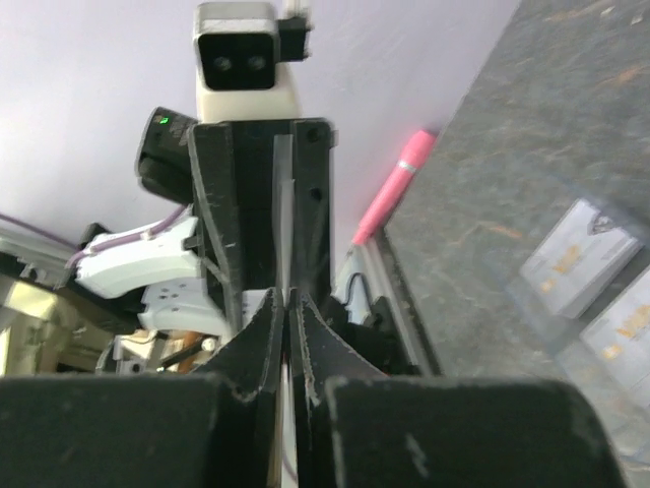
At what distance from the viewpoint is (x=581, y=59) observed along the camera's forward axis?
1.533 feet

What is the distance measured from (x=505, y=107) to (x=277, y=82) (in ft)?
1.350

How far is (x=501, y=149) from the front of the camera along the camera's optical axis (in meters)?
0.544

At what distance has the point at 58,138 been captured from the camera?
0.722 metres

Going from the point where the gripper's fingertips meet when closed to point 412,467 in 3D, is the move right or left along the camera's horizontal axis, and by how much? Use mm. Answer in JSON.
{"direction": "right", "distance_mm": 18}

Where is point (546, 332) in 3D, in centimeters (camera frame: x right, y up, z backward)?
(19.1, -7.7, -39.3)

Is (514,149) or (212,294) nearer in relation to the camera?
(212,294)

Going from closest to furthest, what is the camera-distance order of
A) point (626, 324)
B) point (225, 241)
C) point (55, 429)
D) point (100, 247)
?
point (55, 429)
point (225, 241)
point (626, 324)
point (100, 247)

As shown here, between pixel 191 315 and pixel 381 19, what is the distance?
51.7 centimetres

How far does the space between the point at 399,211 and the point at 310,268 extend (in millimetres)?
553

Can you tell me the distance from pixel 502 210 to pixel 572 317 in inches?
6.42

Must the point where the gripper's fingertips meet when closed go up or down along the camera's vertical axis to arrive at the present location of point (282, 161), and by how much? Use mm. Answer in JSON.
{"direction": "up", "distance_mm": 64}

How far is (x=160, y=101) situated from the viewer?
0.705 metres

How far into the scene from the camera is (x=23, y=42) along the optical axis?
2.089 feet

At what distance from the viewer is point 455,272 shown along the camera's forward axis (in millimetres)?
547

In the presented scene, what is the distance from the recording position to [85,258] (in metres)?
0.470

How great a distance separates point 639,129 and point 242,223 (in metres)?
0.339

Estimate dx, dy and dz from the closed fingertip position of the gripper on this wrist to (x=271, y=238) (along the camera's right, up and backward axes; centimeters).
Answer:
(-2.0, 2.1, -11.0)

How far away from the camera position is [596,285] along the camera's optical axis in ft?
1.140

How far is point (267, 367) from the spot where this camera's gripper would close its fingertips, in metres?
0.070

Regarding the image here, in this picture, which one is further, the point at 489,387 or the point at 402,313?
the point at 402,313

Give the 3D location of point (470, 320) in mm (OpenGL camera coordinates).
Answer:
(158, -84, -491)

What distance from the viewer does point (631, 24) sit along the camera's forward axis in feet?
1.389

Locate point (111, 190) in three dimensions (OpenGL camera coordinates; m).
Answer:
(-0.396, 0.099, -0.783)

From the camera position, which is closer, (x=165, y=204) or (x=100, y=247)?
(x=100, y=247)

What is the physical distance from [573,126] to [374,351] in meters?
0.341

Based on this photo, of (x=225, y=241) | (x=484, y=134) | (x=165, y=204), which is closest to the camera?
(x=225, y=241)
